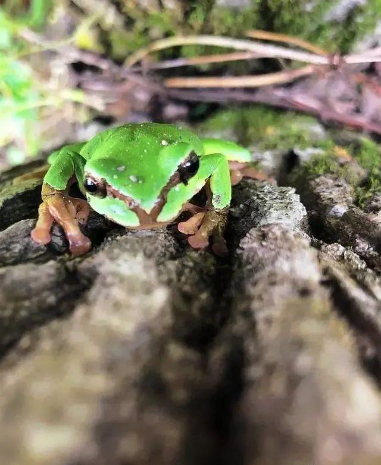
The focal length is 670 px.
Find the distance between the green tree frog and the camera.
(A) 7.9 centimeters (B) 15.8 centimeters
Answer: (A) 7.9 centimeters
